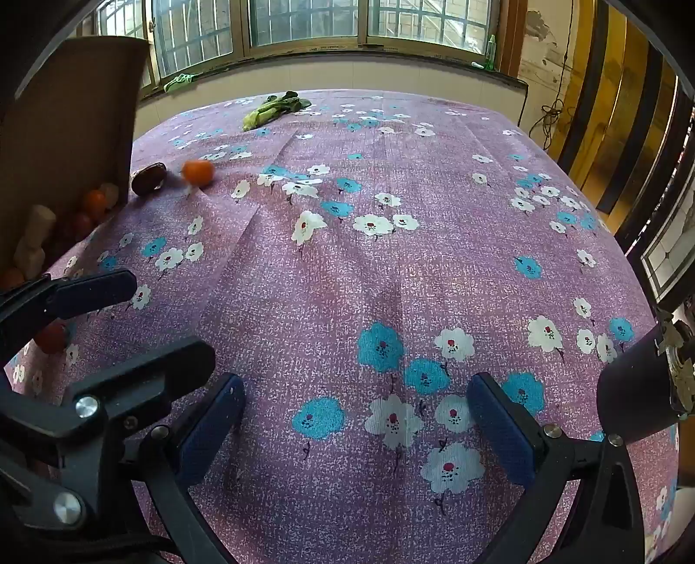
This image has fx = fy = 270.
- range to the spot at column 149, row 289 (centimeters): 14
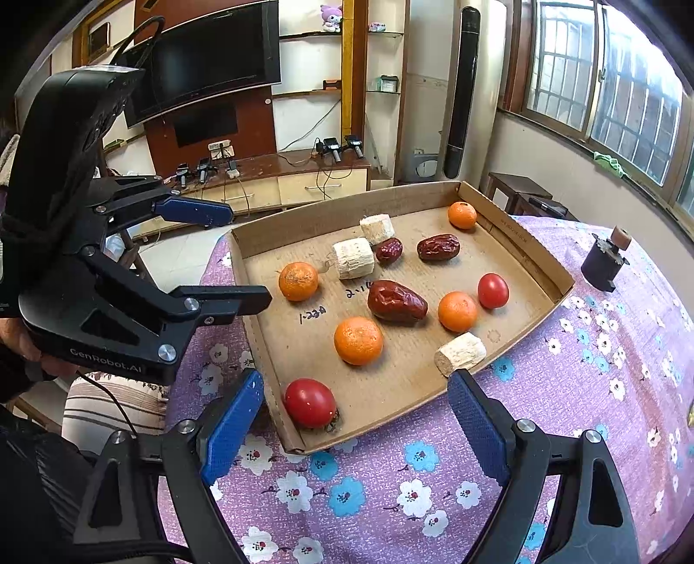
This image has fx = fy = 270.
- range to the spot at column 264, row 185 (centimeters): 154
